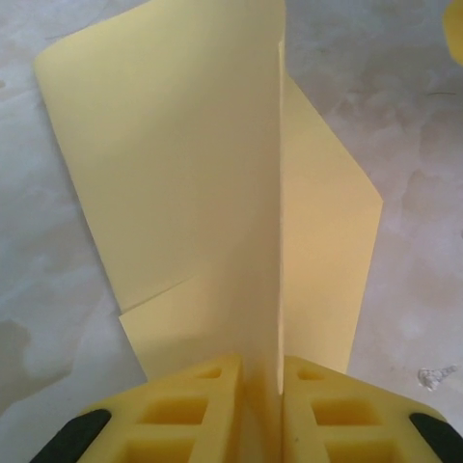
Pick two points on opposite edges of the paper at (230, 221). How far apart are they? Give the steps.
Actual span ~ 9.4 cm
Edge pixels: (107, 275), (359, 167)
Span in pixels = sqrt((359 - 107)**2 + (275 - 167)**2) = 274 px
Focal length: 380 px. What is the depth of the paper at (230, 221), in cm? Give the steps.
Distance from the camera = focal length * actual span / span in pixels = 380 * 9.4 / 274 = 13.0 cm
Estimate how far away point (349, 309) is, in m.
0.118
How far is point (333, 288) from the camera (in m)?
0.120
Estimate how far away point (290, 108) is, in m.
0.149
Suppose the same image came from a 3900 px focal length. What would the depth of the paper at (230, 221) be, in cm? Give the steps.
Distance from the camera = focal length * actual span / span in pixels = 3900 * 9.4 / 274 = 133.8 cm
